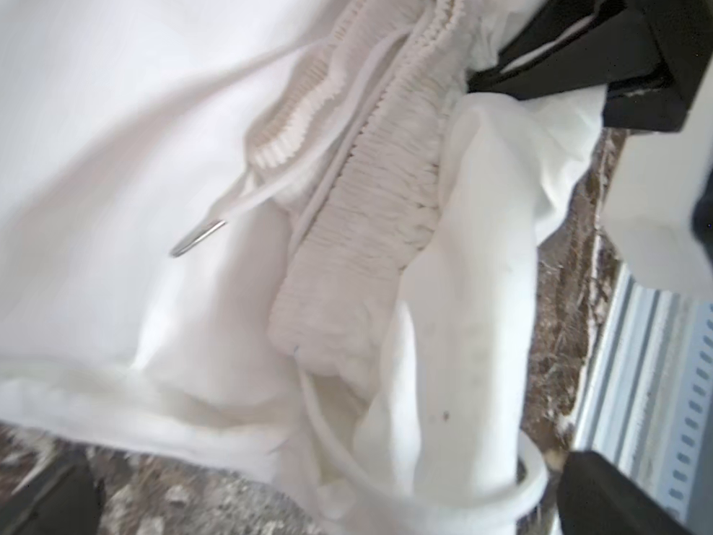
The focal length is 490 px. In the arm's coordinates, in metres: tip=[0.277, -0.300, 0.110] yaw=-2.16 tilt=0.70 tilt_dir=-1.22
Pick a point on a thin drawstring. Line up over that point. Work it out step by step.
Thin drawstring: at (246, 203)
Where the gripper would land: (220, 364)
Error right in the image ≈ 0.007 m
Error up in the image ≈ 0.055 m
Image right, in the arm's axes = (cos(yaw), sin(yaw)) = (cos(-2.16), sin(-2.16)) = (-0.556, -0.831)
Image up, in the arm's axes = (-sin(yaw), cos(yaw)) = (0.831, -0.556)
Move = error right * image right + error up * image up = 0.007 * (-0.556, -0.831) + 0.055 * (0.831, -0.556) = (0.042, -0.036) m
Goal = tip + move = (0.277, -0.300) + (0.042, -0.036) = (0.319, -0.336) m
Distance to move = sqrt(0.042^2 + (-0.036)^2) = 0.055 m
Lined up to begin with (within 0.02 m)? 0.055 >= 0.02, so no
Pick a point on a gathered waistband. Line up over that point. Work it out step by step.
Gathered waistband: at (372, 188)
Where the gripper would land: (220, 364)
Error right in the image ≈ 0.050 m
Error up in the image ≈ 0.060 m
Image right, in the arm's axes = (cos(yaw), sin(yaw)) = (cos(-2.16), sin(-2.16)) = (-0.556, -0.831)
Image up, in the arm's axes = (-sin(yaw), cos(yaw)) = (0.831, -0.556)
Move = error right * image right + error up * image up = 0.050 * (-0.556, -0.831) + 0.060 * (0.831, -0.556) = (0.022, -0.075) m
Goal = tip + move = (0.277, -0.300) + (0.022, -0.075) = (0.299, -0.375) m
Distance to move = sqrt(0.022^2 + (-0.075)^2) = 0.078 m
Lined up to begin with (within 0.02 m)? 0.078 >= 0.02, so no
